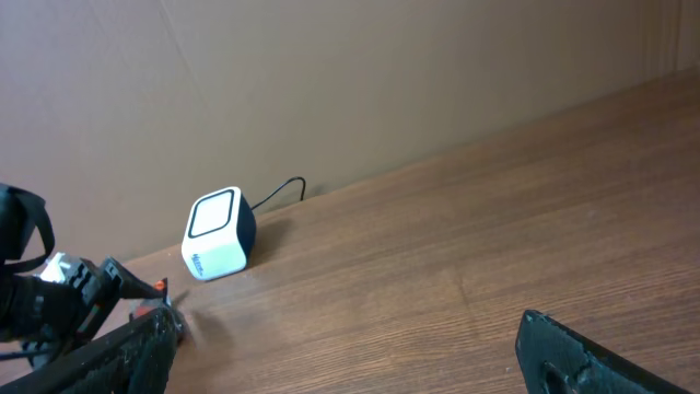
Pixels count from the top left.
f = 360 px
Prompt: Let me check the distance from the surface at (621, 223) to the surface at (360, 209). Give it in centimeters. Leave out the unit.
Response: 31.7

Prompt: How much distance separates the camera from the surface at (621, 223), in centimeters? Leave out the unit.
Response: 33.1

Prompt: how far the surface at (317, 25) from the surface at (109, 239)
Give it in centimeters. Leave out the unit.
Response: 58.1

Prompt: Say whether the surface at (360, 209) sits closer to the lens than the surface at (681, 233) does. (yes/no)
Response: no

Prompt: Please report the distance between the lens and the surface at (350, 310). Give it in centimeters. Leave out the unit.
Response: 36.1

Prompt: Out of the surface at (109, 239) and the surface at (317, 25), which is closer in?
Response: surface at (317, 25)

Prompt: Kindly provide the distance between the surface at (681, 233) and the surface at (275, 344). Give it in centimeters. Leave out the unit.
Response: 38.0

